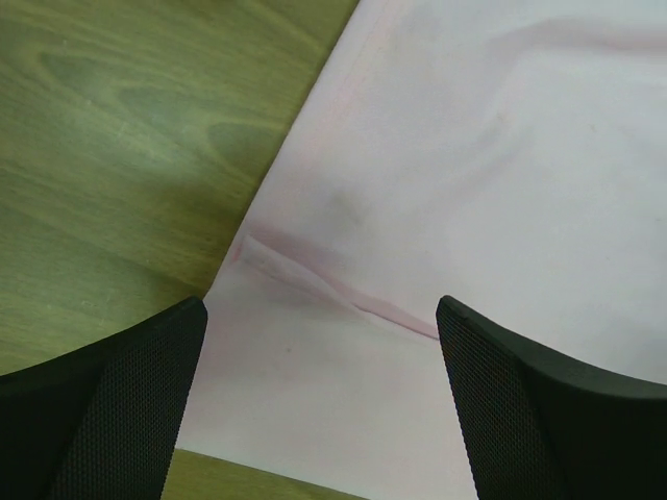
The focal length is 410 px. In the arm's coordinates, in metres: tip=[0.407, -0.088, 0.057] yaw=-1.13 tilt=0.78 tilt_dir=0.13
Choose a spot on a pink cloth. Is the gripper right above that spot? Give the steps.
Pink cloth: pixel (473, 155)
Where the gripper would land: (295, 282)
Gap right in the picture ~ 0.091 m
Gap up in the picture ~ 0.060 m
Picture right, in the arm's axes = (cos(yaw), sin(yaw)) = (cos(-1.13), sin(-1.13)) = (0.427, -0.904)
Picture up, in the arm's axes = (-sin(yaw), cos(yaw)) = (0.904, 0.427)
Move = gap right * picture right + gap up * picture up = 0.091 * (0.427, -0.904) + 0.060 * (0.904, 0.427) = (0.093, -0.057) m
New position = tip + move = (0.407, -0.088) + (0.093, -0.057) = (0.500, -0.145) m
Distance to move = sqrt(0.093**2 + (-0.057)**2) = 0.109 m
Lined up (within 0.02 m)? 0.109 >= 0.02, so no
